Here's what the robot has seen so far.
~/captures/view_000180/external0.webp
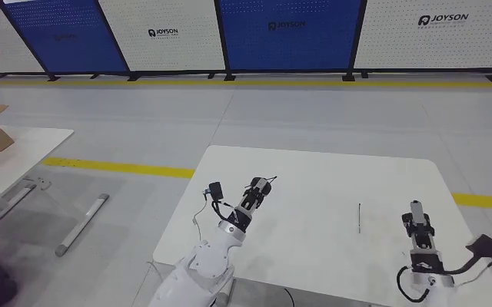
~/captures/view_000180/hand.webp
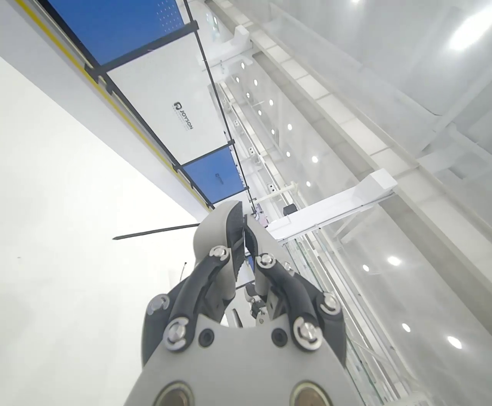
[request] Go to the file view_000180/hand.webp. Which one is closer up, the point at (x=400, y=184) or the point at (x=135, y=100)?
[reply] the point at (x=135, y=100)
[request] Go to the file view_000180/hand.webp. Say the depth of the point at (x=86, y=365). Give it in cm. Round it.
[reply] 20 cm
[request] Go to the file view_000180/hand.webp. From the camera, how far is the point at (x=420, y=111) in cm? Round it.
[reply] 199 cm
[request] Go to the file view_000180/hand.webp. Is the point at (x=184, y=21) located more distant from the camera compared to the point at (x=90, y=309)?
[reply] yep
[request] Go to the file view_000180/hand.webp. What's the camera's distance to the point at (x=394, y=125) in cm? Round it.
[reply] 234 cm
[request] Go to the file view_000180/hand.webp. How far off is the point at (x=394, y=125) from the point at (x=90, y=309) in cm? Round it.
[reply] 340 cm
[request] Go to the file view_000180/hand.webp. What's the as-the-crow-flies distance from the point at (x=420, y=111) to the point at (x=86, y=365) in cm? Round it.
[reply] 324 cm
